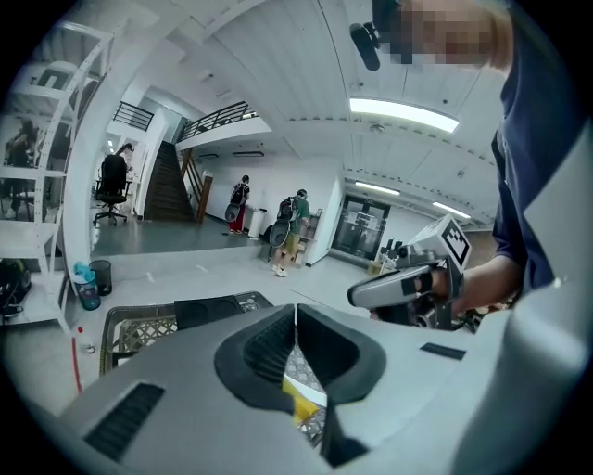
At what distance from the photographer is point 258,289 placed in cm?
185.9

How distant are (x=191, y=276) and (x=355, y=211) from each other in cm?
552.4

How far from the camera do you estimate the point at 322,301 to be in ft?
6.52

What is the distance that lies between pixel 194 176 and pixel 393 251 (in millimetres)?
6199

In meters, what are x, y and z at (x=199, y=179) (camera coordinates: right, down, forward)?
(-2.816, -1.668, 3.455)

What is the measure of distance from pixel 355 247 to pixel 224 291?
498.4cm

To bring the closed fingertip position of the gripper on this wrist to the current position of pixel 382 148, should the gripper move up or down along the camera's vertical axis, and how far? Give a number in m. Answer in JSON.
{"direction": "up", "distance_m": 1.761}

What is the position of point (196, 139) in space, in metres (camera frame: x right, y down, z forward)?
(-3.352, -3.281, 3.578)

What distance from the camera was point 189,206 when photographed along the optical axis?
333.5 cm

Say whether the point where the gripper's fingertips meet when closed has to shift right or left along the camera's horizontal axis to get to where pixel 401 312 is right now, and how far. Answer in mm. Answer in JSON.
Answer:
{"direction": "right", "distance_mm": 134}

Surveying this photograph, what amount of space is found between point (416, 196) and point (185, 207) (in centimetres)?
672.9

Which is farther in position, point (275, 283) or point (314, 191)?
point (314, 191)

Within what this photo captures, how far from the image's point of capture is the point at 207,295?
4.471ft

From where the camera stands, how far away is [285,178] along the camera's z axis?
3603 millimetres

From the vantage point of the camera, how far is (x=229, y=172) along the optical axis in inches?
176.13

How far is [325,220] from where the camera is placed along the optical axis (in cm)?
342.0

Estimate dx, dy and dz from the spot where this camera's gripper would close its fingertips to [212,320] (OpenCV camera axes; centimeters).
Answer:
(-23.9, 18.0, 21.0)

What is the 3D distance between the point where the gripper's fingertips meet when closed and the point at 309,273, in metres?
3.01

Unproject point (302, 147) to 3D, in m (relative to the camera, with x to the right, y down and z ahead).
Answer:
(0.160, -2.208, 3.106)

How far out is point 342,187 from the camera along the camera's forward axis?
425.5 cm

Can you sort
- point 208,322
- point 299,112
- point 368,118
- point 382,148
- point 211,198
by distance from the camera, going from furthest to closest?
point 211,198 > point 382,148 > point 299,112 > point 368,118 > point 208,322

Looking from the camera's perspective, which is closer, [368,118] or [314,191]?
[368,118]

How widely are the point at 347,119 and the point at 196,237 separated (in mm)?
3272

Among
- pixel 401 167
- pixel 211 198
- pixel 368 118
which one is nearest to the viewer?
pixel 368 118

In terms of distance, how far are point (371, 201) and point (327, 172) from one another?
2852 millimetres

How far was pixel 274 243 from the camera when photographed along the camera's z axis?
2516 millimetres
